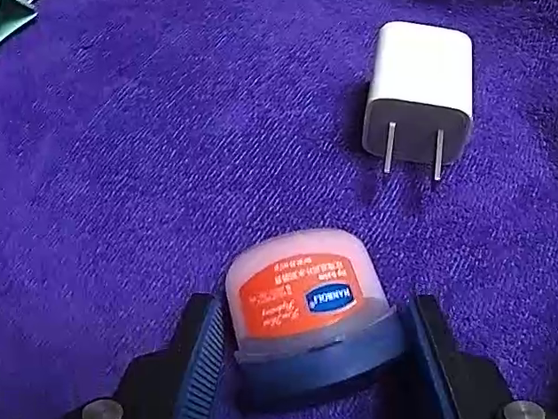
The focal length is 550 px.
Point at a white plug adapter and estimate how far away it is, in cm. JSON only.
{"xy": [418, 117], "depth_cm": 13.3}
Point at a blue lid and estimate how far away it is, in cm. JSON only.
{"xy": [285, 378], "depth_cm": 10.3}
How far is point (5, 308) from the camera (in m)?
0.127
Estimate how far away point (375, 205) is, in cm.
14.2
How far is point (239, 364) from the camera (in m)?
0.107
